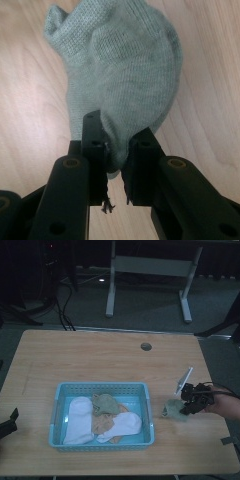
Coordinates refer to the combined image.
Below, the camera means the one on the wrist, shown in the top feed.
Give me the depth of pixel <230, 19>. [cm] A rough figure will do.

Around 18 centimeters.

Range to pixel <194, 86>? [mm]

Its depth is about 185 millimeters.

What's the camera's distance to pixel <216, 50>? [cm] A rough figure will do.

About 18 centimeters from the camera.

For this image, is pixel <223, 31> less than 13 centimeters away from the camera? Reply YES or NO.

NO

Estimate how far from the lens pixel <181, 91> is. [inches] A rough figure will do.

7 inches.

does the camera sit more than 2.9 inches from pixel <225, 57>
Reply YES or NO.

YES

